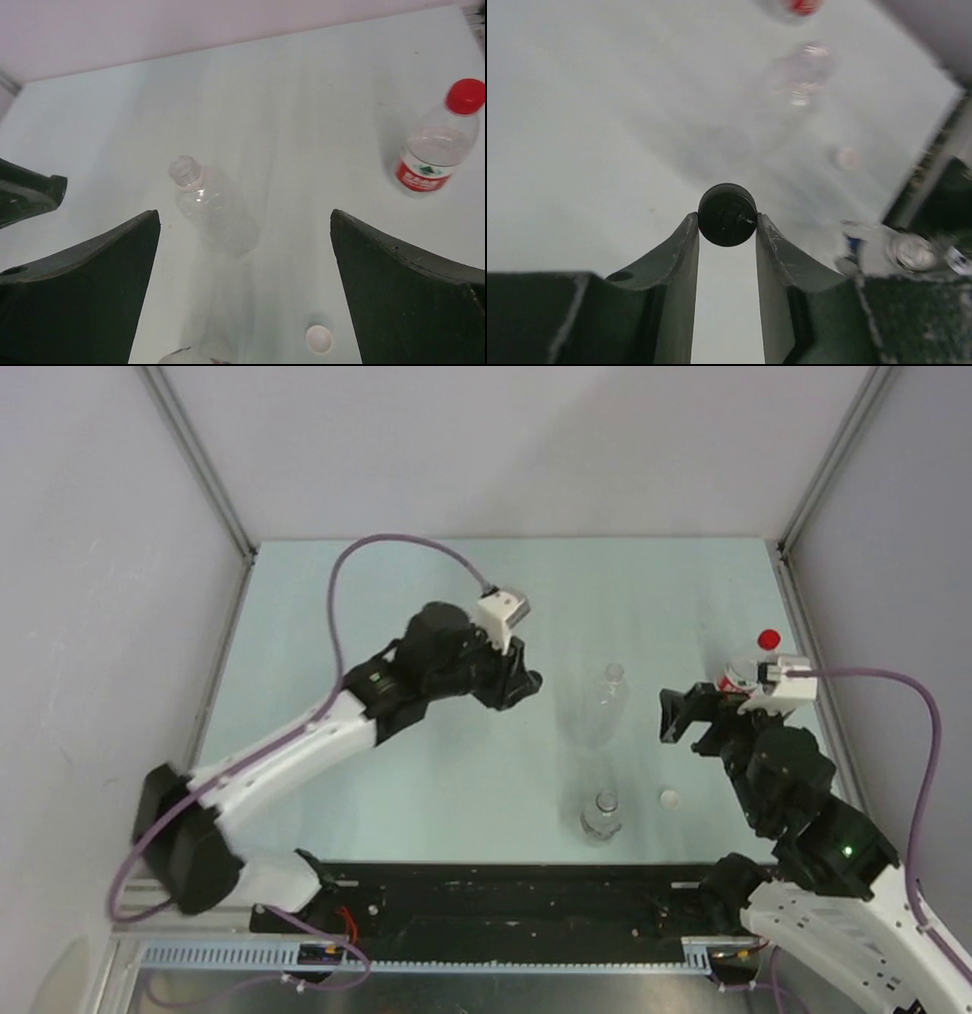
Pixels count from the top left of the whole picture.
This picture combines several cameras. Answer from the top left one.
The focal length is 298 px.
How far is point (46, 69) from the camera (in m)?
0.807
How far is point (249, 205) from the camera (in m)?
0.466
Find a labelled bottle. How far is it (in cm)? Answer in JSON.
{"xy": [428, 151], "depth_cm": 32.9}
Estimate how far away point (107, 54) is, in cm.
74.9
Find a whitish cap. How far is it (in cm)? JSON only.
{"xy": [319, 338], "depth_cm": 35.0}
